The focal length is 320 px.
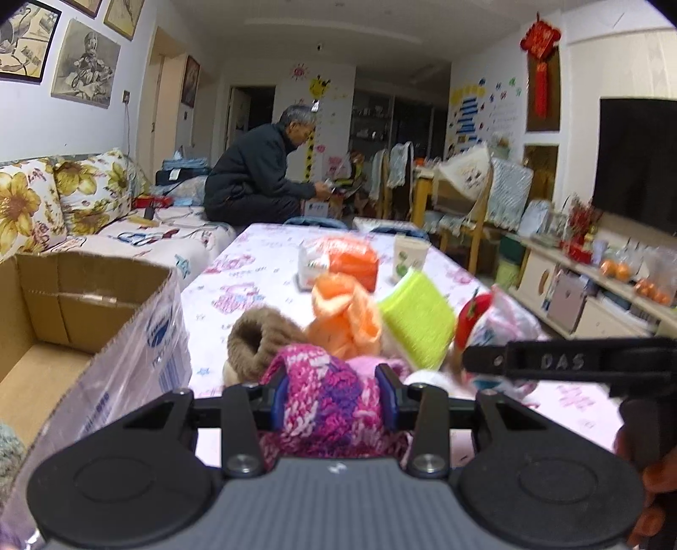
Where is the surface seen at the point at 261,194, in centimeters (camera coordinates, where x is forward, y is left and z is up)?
(130.4, 32.6, 44.5)

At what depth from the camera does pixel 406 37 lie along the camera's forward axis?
7.137 feet

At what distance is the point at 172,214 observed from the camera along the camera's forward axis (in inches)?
51.60

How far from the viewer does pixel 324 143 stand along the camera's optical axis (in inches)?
138.75

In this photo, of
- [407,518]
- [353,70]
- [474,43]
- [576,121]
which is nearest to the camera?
[407,518]

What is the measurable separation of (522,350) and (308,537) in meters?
0.11

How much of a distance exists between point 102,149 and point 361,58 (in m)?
3.02

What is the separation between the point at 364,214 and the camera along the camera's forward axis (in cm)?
382.2

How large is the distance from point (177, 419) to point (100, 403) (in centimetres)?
5.8

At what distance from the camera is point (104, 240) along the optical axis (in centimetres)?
85.9

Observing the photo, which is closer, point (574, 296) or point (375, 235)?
point (375, 235)

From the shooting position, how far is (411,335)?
0.26 metres

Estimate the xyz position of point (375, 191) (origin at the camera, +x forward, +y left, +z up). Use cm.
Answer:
(253.0, -32.8, 88.1)

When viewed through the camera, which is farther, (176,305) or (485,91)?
(485,91)

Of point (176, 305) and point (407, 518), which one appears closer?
point (407, 518)

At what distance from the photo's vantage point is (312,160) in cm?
357.7

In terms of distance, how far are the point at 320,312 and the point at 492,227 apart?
5.982 ft

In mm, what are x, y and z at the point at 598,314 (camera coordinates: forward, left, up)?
(958, -1069, -73)

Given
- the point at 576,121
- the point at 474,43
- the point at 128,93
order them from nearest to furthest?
the point at 576,121
the point at 128,93
the point at 474,43

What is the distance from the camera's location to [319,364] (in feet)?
0.41

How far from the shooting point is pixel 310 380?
4.62 inches

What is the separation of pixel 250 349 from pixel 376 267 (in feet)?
0.90

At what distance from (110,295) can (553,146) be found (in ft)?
6.92
